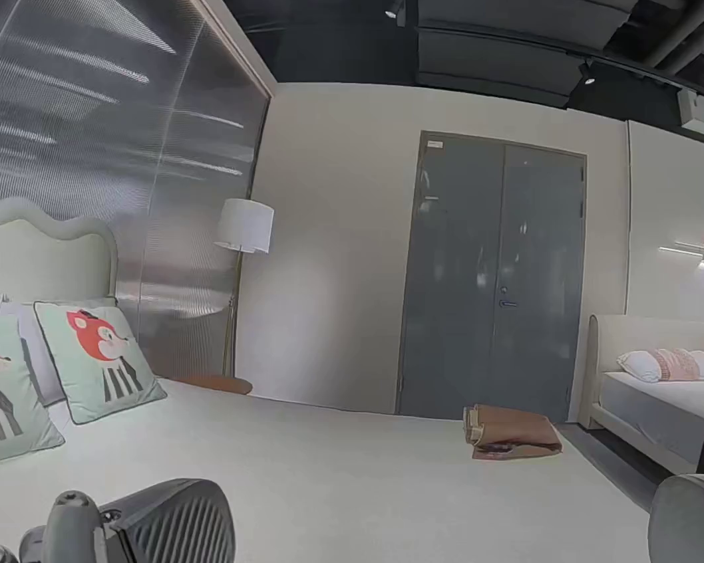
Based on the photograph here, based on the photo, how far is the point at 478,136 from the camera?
289.9 cm

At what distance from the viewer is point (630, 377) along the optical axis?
214.3cm

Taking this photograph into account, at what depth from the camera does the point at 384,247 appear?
117.09 inches

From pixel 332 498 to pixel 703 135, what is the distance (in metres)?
4.48

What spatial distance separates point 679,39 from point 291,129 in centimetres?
355.7

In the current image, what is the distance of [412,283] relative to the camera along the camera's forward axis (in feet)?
9.62

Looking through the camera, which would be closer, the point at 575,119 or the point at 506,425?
the point at 506,425

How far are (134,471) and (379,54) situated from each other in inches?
137.60

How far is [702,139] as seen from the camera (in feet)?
8.29

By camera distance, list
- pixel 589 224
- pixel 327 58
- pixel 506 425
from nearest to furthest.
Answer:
pixel 506 425 → pixel 589 224 → pixel 327 58

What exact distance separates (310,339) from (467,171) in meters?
1.86

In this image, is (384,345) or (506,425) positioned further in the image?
(384,345)

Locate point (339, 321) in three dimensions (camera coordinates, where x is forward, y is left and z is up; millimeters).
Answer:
(2996, 102, -312)

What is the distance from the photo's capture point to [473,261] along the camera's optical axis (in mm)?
2861

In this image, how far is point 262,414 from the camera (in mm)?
1248

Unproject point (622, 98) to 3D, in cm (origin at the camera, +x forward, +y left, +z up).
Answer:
(269.4, -245.8, 183.6)

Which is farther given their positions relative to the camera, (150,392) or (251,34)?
(251,34)

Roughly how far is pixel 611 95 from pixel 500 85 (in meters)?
1.18

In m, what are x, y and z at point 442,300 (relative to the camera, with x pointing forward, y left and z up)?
(2.888, -0.698, -0.145)

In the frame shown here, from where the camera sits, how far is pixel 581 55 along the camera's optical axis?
79.00 inches

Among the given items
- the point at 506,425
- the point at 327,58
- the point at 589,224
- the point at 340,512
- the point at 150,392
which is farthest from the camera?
the point at 327,58

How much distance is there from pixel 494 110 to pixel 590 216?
1238mm

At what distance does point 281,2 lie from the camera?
317.7 cm
